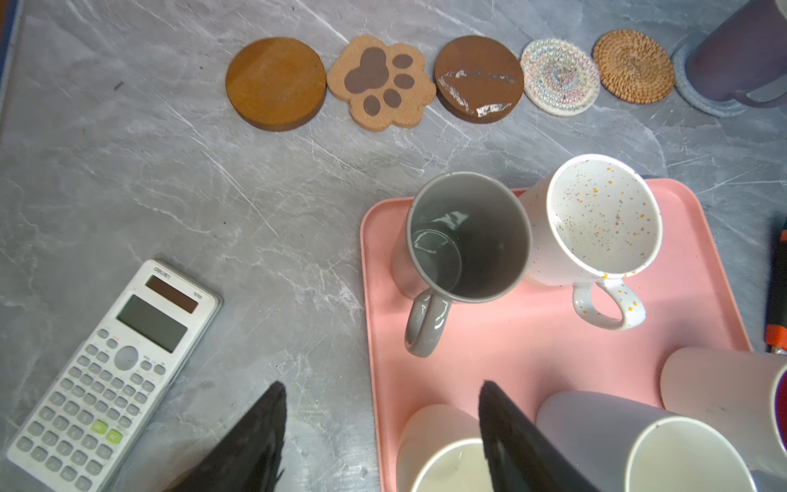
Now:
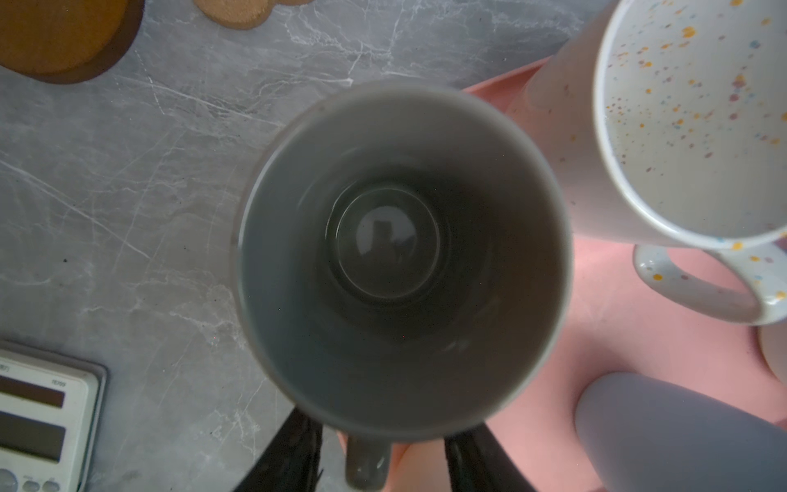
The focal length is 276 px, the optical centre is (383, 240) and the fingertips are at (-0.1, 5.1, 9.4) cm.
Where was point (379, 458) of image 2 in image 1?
[439, 314]
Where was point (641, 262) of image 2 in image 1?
[576, 300]
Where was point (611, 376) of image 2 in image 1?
[559, 393]
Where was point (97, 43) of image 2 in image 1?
[295, 117]
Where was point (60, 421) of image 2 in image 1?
[186, 322]
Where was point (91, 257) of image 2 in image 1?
[241, 225]
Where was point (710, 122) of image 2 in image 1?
[609, 234]
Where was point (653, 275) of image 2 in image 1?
[583, 311]
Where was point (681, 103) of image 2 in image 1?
[597, 223]
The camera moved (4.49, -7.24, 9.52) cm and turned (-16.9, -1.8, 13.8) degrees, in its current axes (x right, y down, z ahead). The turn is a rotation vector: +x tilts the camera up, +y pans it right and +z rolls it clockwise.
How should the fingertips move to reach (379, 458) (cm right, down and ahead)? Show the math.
In image 1: (439, 314)
Lens distortion: small
Without the rotation = (439, 314) rotated by (16.9, 1.8, -13.8) degrees = (453, 216)
Disparity in y = 216 - 458 = -242 px
Pixels from centre = 216 - 240 = -24 px
Depth = (focal length * move down - pixels from centre * move ahead) / disparity = (276 * (-7.24) - (-24) * 9.52) / (-242) = (-1998.24 - (-228.48)) / (-242) = -1769.76 / (-242) = 7.3 cm
Right of the camera: about -0.1 cm
Down from the camera: about 5.4 cm
Offset = (right, down, depth) - fingertips = (-0.1, 5.4, 7.3) - (-0.1, 5.1, 9.4) = (0.0, 0.3, -2.1) cm
Would closing now pinch that exact spot? yes
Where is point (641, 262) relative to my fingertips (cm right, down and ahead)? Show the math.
In image 1: (576, 300)
Lens distortion: small
Without the rotation = (576, 300) rotated by (16.9, 1.8, -13.8) degrees = (589, 169)
Disparity in y = 169 - 262 = -93 px
Pixels from centre = 169 - 240 = -71 px
Depth = (focal length * move down - pixels from centre * move ahead) / disparity = (276 * (-7.24) - (-71) * 9.52) / (-93) = (-1998.24 - (-675.92)) / (-93) = -1322.32 / (-93) = 14.2 cm
Right of the camera = (x - centre x) * depth / focal length = (641 - 383) * 14.2 / 276 = 13.3 cm
Down from the camera = (y - centre y) * depth / focal length = (262 - 240) * 14.2 / 276 = 1.1 cm
Offset = (right, down, depth) - fingertips = (13.3, 1.1, 14.2) - (-0.1, 5.1, 9.4) = (13.4, -4.0, 4.8) cm
Would closing now pinch that exact spot? no
